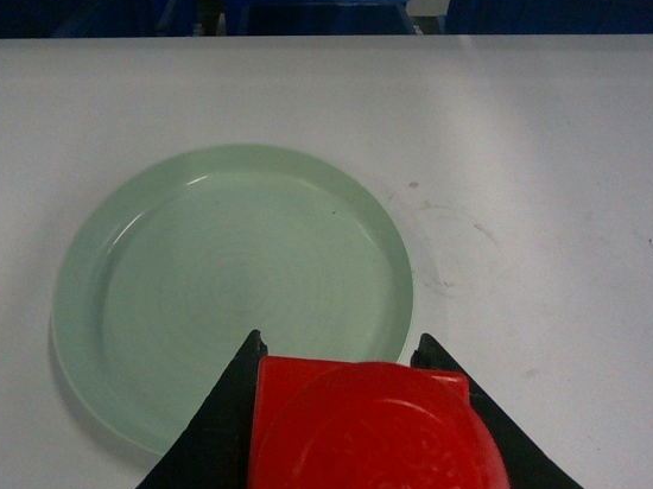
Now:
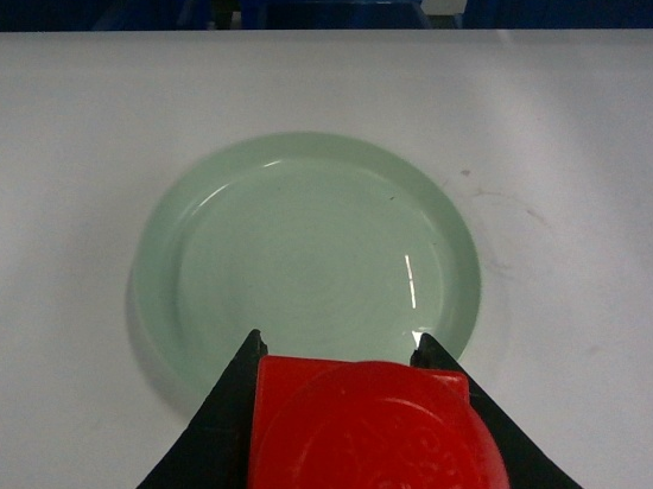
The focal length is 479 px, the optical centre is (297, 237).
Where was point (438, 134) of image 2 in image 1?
[389, 145]
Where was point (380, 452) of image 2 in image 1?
on the gripper
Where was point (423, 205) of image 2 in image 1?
[364, 220]
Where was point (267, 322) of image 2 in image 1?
[196, 345]
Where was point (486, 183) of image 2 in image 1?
[434, 196]
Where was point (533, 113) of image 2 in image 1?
[490, 122]
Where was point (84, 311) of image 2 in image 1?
[5, 332]
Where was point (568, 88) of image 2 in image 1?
[527, 96]
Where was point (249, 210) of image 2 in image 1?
[185, 225]
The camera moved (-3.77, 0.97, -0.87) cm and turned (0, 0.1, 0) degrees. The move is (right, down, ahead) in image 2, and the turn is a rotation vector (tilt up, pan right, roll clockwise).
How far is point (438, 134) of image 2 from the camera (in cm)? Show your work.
Match in image 1: (389, 145)
Lens distortion: small
Without the rotation = (389, 145) rotated by (0, -0.1, 0) degrees = (388, 145)
Shift in x = 388 - 438 = -50 px
Pixels from centre = 388 - 297 = 91 px
Depth = (focal length * move right - pixels from centre * move ahead) / shift = (479 * (-3.77) - 91 * (-0.87)) / (-50) = (-1805.83 - (-79.17)) / (-50) = -1726.66 / (-50) = 34.5 cm
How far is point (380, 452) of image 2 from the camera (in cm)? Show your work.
Match in image 1: it moves with the camera, so can't triangulate
Depth by eye ≈ 5.7 cm
